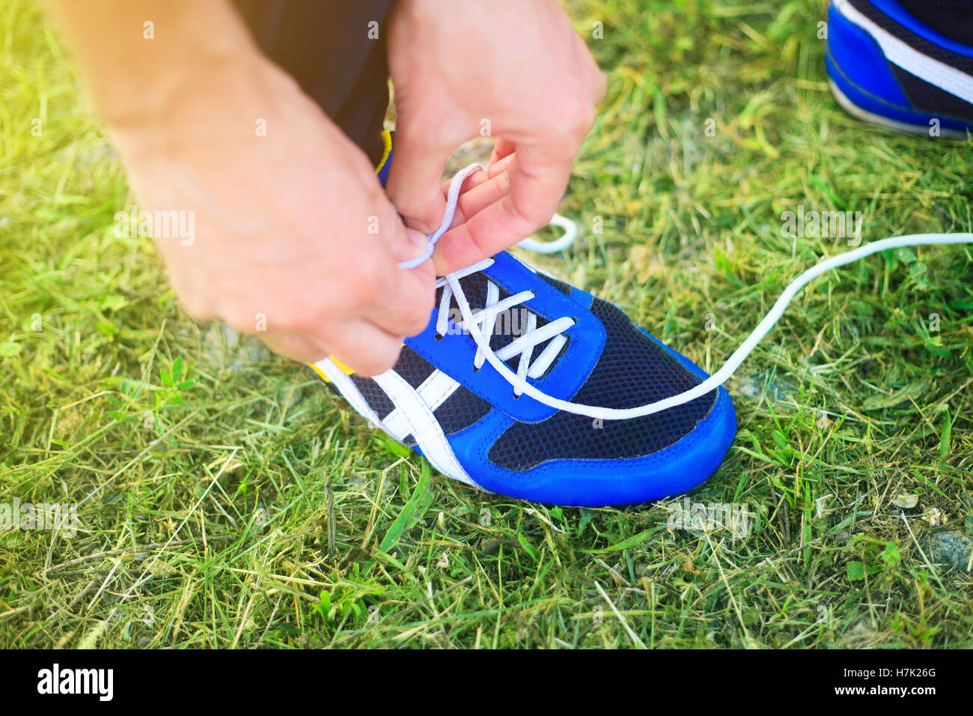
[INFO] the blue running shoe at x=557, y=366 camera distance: 33.4 centimeters
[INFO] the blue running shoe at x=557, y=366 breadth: 8.9 centimeters
